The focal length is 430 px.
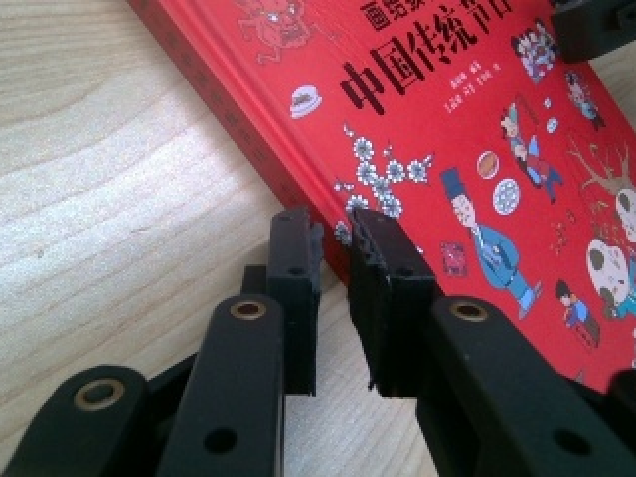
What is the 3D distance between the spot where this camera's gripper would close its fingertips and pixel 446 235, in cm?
3.2

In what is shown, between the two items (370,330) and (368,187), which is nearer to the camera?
(370,330)

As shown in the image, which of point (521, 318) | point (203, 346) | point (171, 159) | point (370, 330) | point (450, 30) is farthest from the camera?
point (450, 30)

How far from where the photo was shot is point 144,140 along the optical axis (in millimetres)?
101

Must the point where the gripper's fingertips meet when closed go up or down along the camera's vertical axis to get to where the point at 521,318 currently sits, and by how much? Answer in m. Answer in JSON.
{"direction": "down", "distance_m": 0.021}

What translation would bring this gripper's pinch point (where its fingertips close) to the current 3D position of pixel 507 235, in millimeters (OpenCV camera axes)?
(55, -3, 22)

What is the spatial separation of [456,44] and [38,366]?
15.5cm

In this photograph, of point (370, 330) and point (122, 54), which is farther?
point (122, 54)

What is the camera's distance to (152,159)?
0.100m

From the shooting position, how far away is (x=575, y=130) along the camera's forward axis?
0.183m

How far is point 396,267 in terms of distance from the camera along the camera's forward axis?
0.076 metres

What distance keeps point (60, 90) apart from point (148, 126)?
0.020 m

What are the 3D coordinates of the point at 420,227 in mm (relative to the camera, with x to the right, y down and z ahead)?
(26, -3, 111)

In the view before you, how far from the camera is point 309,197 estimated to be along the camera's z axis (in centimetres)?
9.6

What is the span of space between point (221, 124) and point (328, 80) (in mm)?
30

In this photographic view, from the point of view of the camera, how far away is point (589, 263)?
160mm

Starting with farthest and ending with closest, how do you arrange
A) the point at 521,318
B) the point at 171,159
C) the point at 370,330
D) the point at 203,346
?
the point at 521,318
the point at 171,159
the point at 370,330
the point at 203,346

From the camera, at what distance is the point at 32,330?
7.9cm

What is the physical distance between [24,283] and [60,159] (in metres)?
0.027

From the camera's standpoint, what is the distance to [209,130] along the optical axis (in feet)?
0.361

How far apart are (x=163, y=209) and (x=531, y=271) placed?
4.28 inches

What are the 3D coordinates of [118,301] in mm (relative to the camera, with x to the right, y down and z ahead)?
(-42, 13, 89)

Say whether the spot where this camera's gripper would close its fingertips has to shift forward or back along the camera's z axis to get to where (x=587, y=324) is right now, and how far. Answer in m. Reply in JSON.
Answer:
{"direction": "forward", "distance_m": 0.033}

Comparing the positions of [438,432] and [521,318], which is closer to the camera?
[438,432]

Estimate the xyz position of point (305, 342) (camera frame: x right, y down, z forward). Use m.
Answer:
(-0.002, 0.018, 0.076)

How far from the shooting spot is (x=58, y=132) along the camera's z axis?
91 mm
